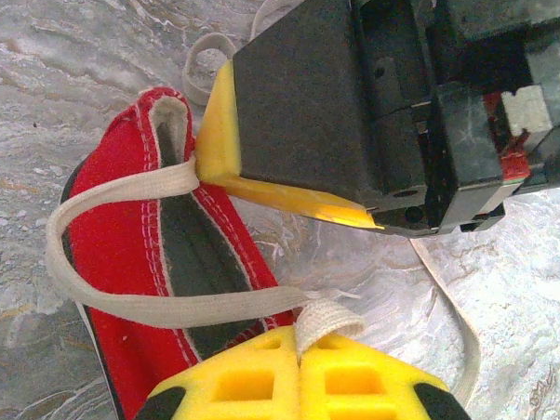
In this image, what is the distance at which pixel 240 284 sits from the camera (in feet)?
0.397

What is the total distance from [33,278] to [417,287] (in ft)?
0.710

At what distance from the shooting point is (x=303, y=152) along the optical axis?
0.091 meters

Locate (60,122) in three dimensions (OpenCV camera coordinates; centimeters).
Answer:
(-10.0, -4.0, 16.7)

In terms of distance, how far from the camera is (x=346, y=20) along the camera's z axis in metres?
0.092

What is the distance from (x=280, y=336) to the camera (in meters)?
0.083

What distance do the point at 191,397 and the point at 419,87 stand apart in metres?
0.082

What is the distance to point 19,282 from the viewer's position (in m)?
0.139

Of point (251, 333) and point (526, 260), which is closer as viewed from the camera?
point (251, 333)

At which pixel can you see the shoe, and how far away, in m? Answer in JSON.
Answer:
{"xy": [109, 238], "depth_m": 0.117}

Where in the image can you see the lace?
[127,308]

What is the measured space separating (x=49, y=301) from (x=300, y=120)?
12.1cm

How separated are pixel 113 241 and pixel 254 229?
91mm

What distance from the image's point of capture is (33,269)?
0.468ft

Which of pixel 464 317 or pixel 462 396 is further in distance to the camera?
pixel 464 317

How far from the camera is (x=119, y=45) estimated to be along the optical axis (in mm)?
196

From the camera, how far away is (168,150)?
0.117 metres

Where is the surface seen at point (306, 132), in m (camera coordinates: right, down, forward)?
(0.007, -0.019, 0.091)

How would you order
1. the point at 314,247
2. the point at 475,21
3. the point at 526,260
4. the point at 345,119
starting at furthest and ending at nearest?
1. the point at 526,260
2. the point at 314,247
3. the point at 345,119
4. the point at 475,21
